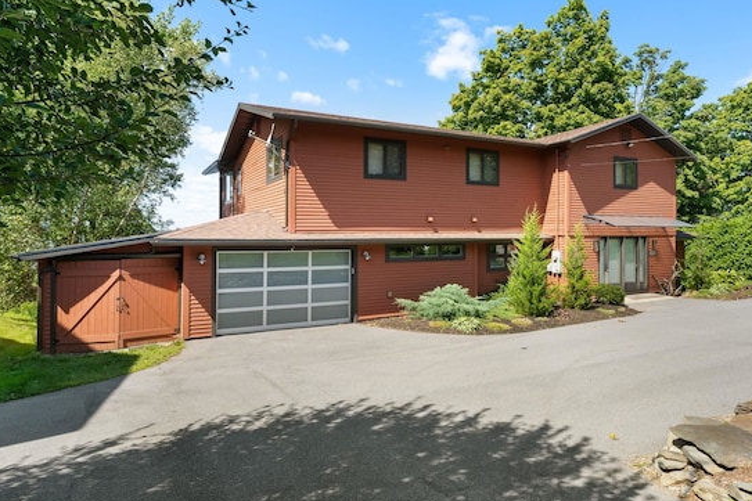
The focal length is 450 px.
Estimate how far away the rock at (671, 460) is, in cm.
445.7
